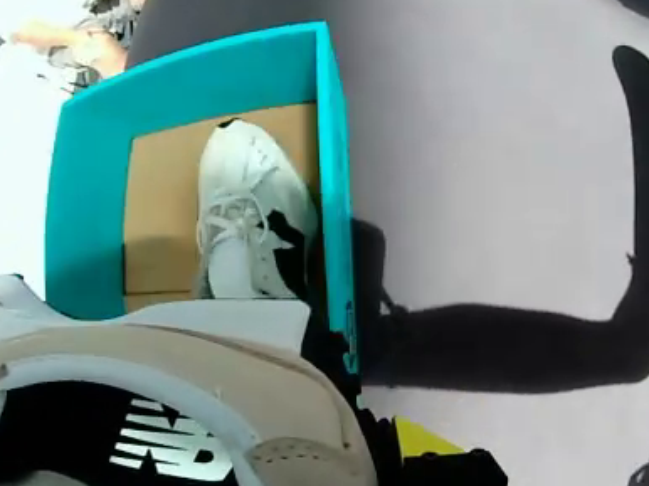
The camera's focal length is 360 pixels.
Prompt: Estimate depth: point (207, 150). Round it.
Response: Maybe 34 cm.

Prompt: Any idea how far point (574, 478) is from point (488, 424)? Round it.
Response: roughly 17 cm

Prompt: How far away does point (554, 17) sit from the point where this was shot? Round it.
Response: Close to 37 cm.

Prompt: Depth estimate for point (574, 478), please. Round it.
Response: It's about 30 cm away.

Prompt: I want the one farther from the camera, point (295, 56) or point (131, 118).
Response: The farther one is point (131, 118).

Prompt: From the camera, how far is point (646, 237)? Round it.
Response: 32 cm.

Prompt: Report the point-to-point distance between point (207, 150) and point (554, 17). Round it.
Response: ~51 cm

